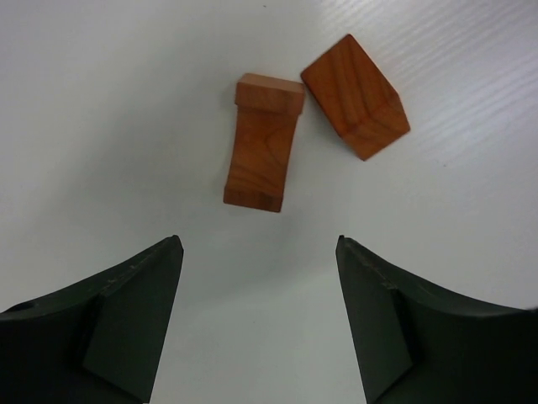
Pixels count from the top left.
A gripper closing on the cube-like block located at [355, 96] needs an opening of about 2.9 centimetres.
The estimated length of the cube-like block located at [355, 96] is 5.5 centimetres.
